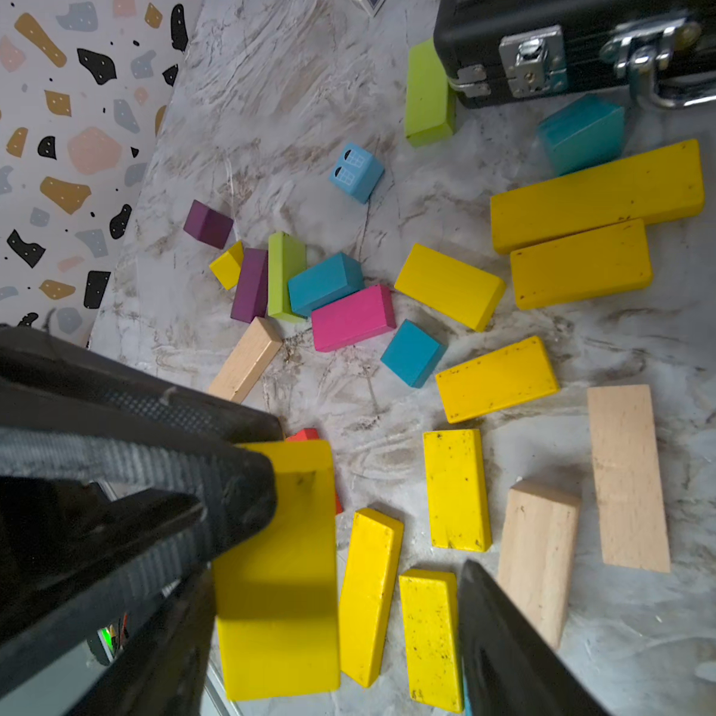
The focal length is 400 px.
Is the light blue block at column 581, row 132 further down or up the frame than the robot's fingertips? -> up
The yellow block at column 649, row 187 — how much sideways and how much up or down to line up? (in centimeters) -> 14.3 centimetres right; 7.0 centimetres up
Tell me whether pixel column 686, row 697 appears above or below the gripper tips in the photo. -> below
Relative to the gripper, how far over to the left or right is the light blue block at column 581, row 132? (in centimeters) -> 11.2 centimetres right
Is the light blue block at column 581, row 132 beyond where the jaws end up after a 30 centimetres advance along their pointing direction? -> no
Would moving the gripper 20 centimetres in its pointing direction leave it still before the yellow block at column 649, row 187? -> no
